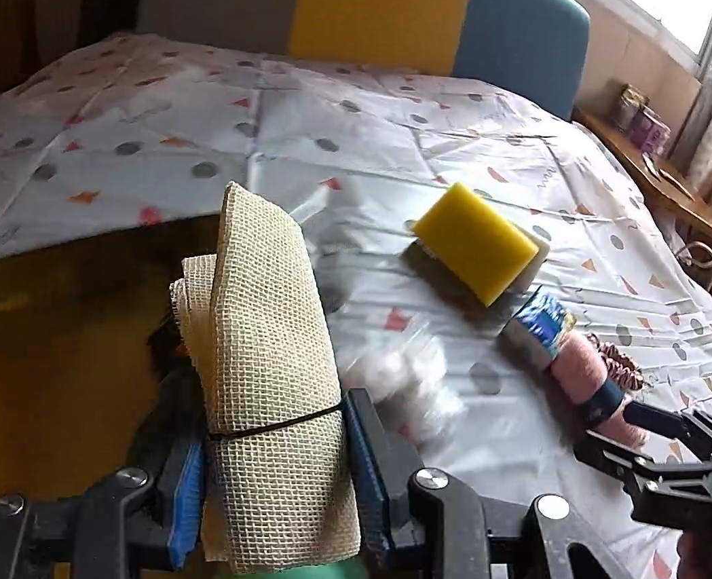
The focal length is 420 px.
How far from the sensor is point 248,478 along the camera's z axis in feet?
0.288

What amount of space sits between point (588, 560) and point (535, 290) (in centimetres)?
39.0

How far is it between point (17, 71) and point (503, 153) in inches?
52.23

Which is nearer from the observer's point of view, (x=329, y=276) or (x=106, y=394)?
(x=106, y=394)

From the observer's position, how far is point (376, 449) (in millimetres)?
89

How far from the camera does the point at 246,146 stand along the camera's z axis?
43.6 cm

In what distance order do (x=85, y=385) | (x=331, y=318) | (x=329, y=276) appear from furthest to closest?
1. (x=329, y=276)
2. (x=331, y=318)
3. (x=85, y=385)

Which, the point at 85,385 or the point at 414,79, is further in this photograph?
the point at 414,79

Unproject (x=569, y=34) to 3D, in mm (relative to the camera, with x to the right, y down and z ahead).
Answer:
(580, -631, 818)

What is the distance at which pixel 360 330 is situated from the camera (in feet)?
0.999

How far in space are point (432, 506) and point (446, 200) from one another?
12.96 inches

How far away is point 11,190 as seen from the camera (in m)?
0.302

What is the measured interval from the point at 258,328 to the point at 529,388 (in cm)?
28.3

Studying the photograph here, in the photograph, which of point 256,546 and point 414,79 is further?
point 414,79

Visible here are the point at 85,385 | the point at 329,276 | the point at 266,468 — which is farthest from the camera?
the point at 329,276

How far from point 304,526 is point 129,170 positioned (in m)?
0.391

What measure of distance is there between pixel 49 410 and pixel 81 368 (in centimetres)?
3.6

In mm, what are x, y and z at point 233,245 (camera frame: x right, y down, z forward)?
(-35, -13, 117)

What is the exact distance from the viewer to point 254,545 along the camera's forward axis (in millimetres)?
81

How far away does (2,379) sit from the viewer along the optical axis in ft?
0.631

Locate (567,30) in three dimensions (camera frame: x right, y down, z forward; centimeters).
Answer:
(57.1, -63.7, 81.3)

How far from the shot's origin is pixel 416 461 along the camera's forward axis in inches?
3.43

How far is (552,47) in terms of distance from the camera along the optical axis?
0.837 metres
